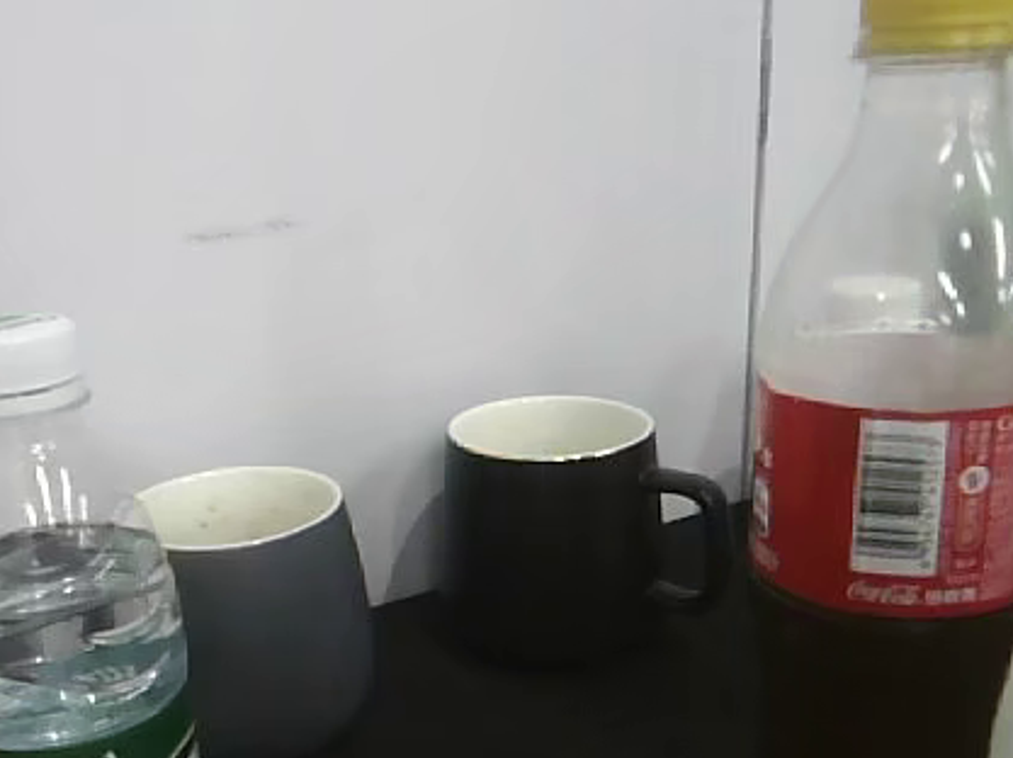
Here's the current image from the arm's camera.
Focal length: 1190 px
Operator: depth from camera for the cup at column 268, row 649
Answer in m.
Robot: About 0.374m
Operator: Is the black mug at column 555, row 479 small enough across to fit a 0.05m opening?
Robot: No
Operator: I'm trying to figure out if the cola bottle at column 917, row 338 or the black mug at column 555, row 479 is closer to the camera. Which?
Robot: The cola bottle
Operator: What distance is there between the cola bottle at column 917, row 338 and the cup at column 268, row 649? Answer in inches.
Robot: About 8.5in
